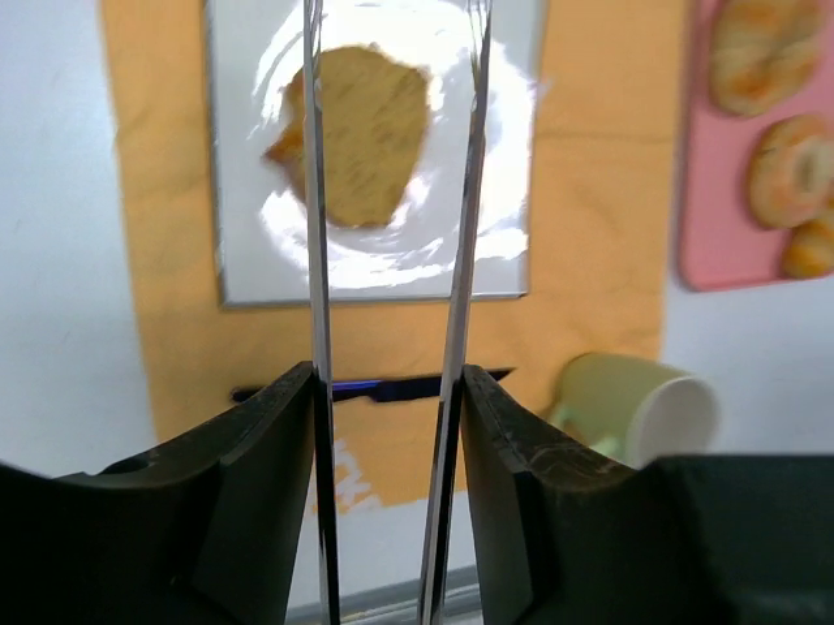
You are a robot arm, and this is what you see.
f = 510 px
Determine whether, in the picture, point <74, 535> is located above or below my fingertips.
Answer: Below.
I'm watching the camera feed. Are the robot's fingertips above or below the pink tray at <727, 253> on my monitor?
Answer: Below.
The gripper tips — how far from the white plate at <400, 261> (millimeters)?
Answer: ~215 millimeters.
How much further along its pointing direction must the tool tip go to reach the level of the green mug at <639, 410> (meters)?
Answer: ~0.086 meters.
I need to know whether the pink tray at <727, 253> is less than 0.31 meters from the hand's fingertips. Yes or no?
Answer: No.
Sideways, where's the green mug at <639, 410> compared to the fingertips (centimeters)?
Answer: Right: 15.9 centimeters.
